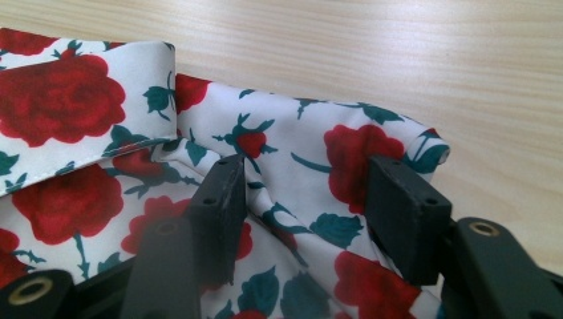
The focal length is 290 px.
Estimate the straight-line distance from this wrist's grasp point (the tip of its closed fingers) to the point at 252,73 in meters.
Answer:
0.07

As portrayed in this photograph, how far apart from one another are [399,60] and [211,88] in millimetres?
99

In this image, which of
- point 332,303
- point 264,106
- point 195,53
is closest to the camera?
point 332,303

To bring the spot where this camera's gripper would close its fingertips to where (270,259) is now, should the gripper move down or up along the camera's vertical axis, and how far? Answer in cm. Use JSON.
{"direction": "down", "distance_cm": 2.5}

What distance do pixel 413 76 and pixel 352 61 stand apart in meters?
0.03

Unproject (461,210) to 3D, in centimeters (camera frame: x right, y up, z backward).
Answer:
(7.0, -2.0, -11.1)

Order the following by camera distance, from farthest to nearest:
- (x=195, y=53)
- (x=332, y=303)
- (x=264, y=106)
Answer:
(x=195, y=53) → (x=264, y=106) → (x=332, y=303)

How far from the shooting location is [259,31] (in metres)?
0.16

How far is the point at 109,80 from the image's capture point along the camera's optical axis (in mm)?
107

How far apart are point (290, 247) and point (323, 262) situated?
12 millimetres

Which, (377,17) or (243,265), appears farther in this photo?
(377,17)

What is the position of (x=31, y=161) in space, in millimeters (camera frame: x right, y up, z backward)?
(-87, -1, -100)

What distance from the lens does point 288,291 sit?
0.08 metres

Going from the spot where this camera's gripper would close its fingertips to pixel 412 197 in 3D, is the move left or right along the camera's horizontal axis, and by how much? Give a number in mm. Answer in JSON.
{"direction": "right", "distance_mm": 23}

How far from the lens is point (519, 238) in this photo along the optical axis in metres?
0.11

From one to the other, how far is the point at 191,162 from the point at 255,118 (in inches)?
1.15

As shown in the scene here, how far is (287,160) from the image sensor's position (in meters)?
0.10

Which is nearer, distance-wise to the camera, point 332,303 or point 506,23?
point 332,303

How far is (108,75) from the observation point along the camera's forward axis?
4.23 inches

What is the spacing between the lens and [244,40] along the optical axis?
160mm

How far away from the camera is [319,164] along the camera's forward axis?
0.327ft

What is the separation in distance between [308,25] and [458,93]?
8.8cm

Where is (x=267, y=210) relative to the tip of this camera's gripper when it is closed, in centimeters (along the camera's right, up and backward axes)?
(-1.3, -1.1, 1.6)

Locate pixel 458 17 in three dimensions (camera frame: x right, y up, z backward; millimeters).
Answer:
(104, 82, -167)

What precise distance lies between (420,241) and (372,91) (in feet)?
0.30

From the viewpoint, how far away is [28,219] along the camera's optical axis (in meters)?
0.10

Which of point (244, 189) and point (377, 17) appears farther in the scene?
point (377, 17)
